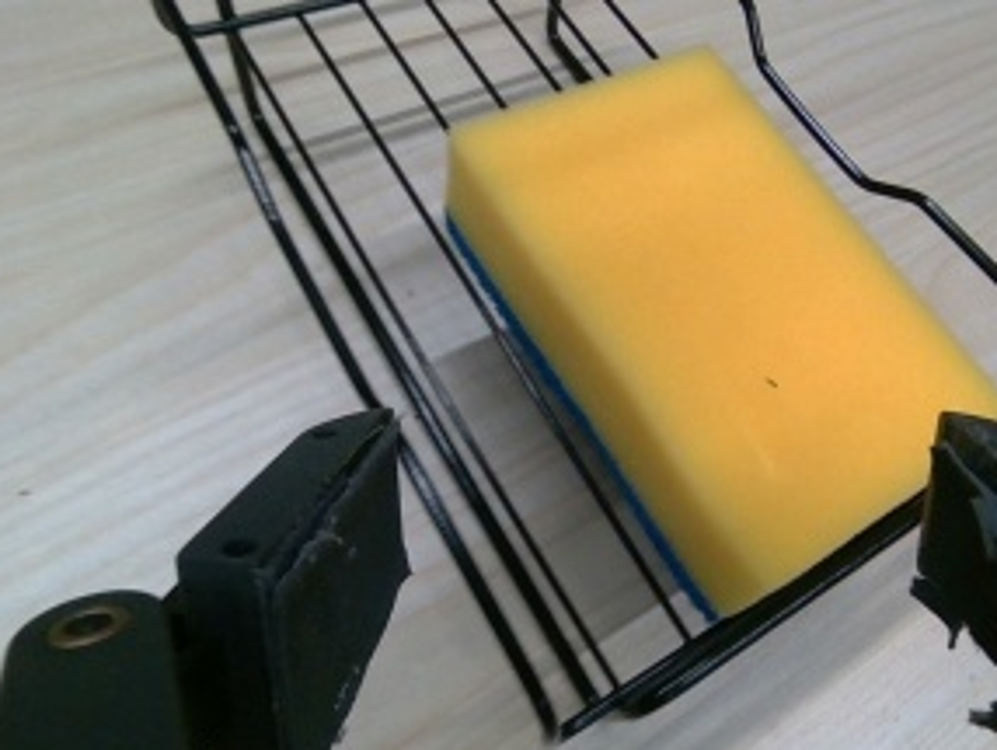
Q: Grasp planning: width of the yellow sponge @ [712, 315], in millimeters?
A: Close to 74 millimeters.
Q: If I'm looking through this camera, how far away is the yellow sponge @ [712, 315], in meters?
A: 0.147 meters, roughly.
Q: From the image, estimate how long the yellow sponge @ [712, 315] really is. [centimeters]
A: That's around 10.9 centimeters.
